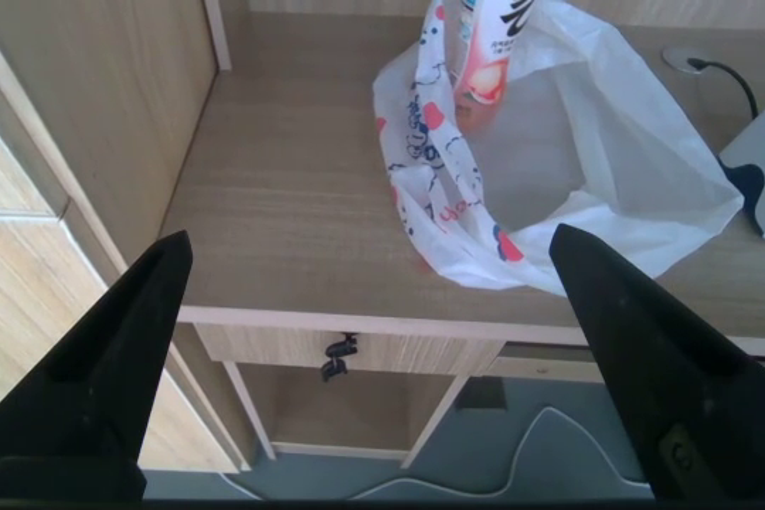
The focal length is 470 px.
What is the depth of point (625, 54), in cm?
42.4
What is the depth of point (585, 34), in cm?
44.3
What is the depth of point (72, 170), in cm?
27.6
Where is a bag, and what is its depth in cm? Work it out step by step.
Pixel: (609, 156)
Endpoints: (407, 235), (648, 66)
Apparent size = sqrt((648 - 407)**2 + (235 - 66)**2) = 294 px
Physical size ~ 26.3 cm
Depth = focal length * physical size / apparent size = 470 * 26.3 / 294 = 42.0 cm
